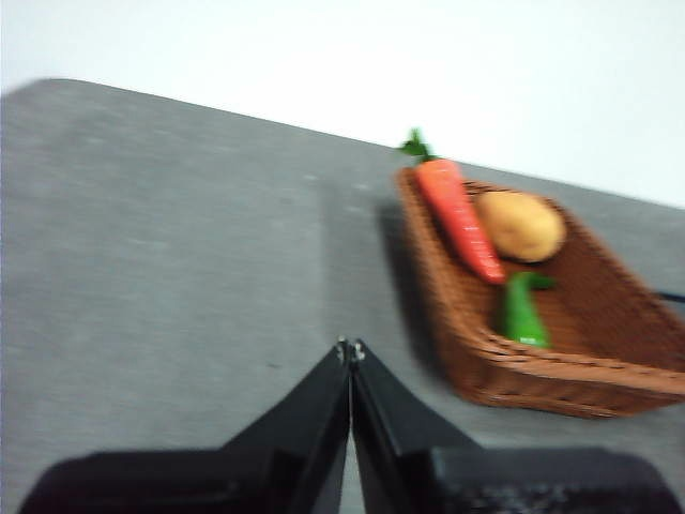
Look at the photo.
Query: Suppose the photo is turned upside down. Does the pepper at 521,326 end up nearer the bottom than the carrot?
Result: No
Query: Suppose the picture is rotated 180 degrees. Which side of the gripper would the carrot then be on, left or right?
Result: Left
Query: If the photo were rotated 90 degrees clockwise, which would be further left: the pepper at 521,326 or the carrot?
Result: The pepper
